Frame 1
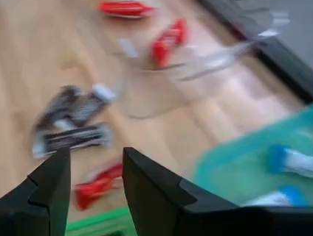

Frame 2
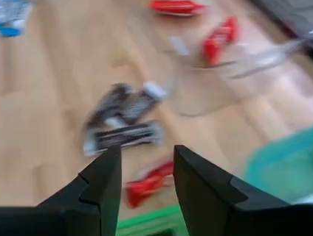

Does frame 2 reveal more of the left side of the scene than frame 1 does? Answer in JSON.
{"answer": "yes"}
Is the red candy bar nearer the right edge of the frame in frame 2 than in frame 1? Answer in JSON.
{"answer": "yes"}
